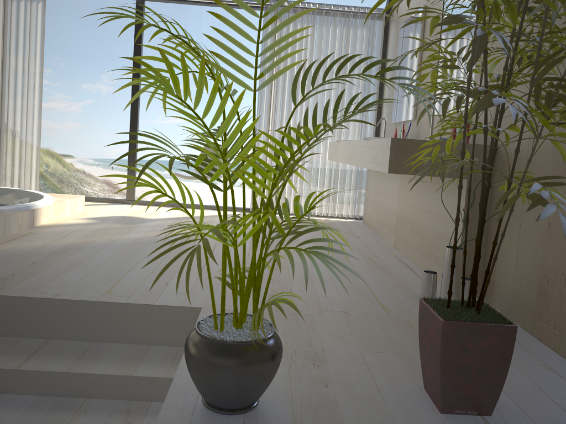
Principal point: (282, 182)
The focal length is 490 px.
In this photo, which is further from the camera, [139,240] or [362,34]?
[362,34]

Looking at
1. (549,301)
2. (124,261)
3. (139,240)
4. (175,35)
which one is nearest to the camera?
(175,35)

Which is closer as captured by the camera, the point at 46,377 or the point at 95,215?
the point at 46,377

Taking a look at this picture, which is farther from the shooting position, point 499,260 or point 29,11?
point 29,11

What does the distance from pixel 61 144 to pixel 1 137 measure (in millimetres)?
9651

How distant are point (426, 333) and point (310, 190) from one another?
11.5 ft

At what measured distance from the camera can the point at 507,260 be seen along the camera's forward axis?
2.24 meters

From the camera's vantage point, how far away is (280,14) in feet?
3.77

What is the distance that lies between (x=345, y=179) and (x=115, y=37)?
11554mm

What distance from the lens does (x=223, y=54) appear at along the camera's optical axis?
49.1 feet

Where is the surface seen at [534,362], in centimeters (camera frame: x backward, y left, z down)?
(-172, -88, 63)

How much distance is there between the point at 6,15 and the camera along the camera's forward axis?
4701 millimetres

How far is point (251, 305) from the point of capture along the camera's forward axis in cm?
211

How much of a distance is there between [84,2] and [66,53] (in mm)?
1538

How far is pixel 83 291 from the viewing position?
84.0 inches

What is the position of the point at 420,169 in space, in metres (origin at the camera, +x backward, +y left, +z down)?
(-2.41, -0.68, -0.06)

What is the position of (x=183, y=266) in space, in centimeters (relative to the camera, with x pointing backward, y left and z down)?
(-102, 21, 18)

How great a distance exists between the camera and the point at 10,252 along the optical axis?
8.85 ft

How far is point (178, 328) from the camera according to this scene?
203 cm

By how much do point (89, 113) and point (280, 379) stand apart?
1400 cm

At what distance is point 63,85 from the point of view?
1363 cm

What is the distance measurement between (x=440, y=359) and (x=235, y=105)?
0.85 metres

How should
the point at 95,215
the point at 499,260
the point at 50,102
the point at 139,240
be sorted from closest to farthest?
the point at 499,260 → the point at 139,240 → the point at 95,215 → the point at 50,102
